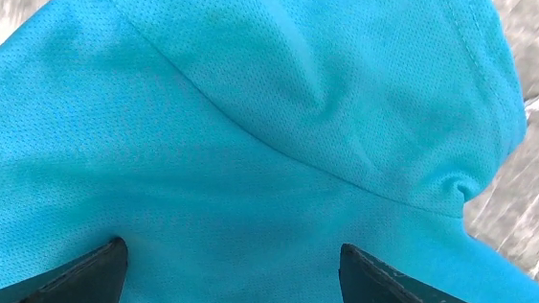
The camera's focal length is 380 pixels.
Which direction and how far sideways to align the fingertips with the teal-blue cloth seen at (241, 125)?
Estimate: 0.4 centimeters right.
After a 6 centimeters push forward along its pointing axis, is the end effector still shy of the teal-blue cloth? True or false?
false
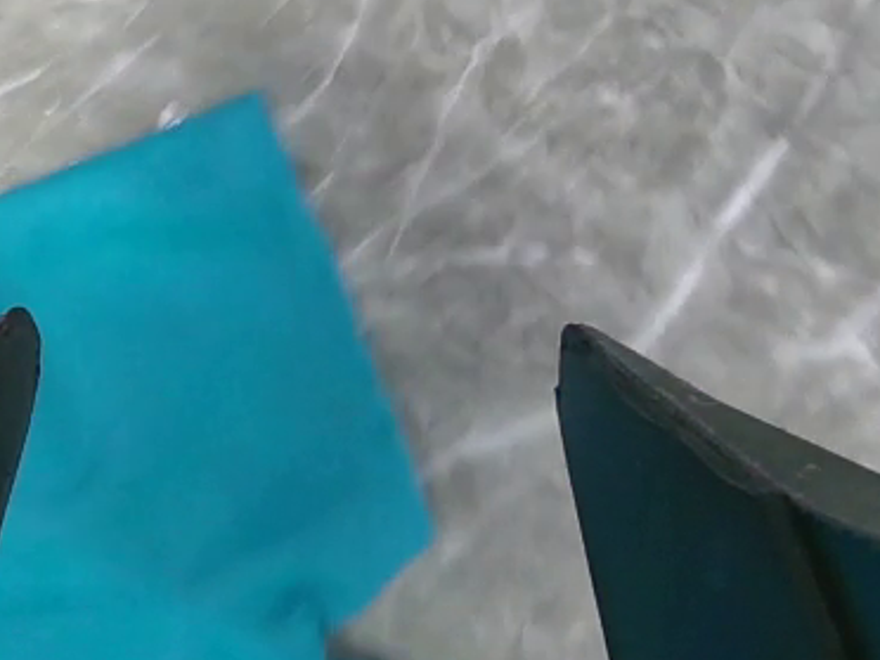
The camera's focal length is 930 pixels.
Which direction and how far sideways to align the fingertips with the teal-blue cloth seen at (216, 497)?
Estimate: 2.5 centimeters left.
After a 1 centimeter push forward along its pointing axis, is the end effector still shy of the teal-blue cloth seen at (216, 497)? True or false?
true
